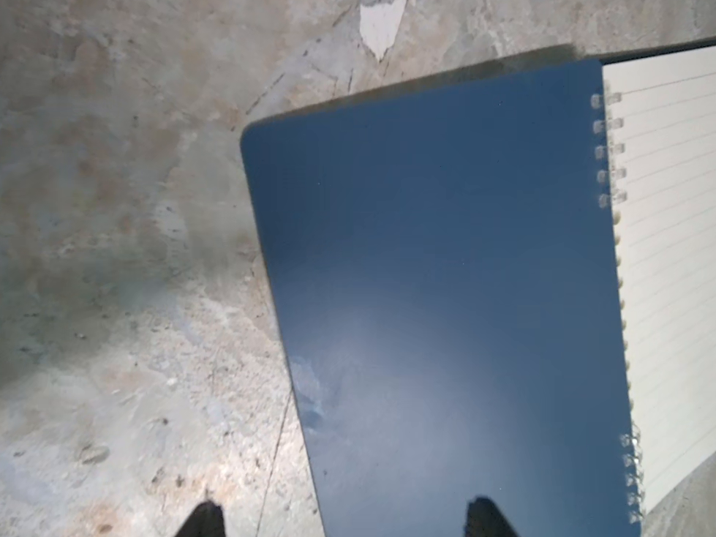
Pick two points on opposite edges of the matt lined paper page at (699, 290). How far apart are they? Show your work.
Real size ≈ 21.3 cm
Edge pixels: (689, 50), (707, 457)
Apparent size = √((707 - 689)² + (457 - 50)²) = 407 px
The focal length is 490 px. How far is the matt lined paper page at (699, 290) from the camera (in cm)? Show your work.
Depth = focal length × real size / apparent size = 490 × 21.3 / 407 = 25.6 cm
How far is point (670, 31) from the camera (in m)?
0.231
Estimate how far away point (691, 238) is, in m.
0.256
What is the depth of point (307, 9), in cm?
14.7
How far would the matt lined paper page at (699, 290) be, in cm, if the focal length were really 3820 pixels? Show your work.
Depth = focal length × real size / apparent size = 3820 × 21.3 / 407 = 199.9 cm
